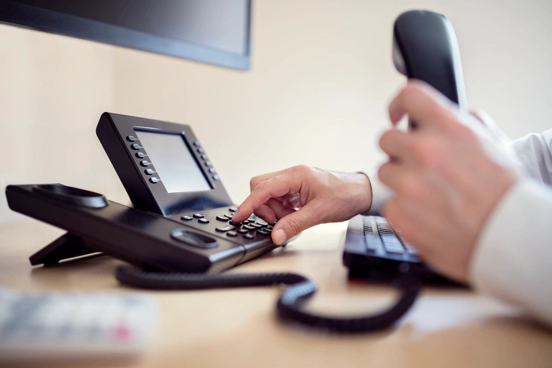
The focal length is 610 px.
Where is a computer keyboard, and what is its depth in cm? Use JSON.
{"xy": [383, 252], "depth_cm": 55.8}
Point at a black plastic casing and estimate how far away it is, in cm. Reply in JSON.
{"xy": [125, 233], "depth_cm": 56.1}
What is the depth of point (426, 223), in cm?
45.5
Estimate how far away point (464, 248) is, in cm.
44.2
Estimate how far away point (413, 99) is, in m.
0.48
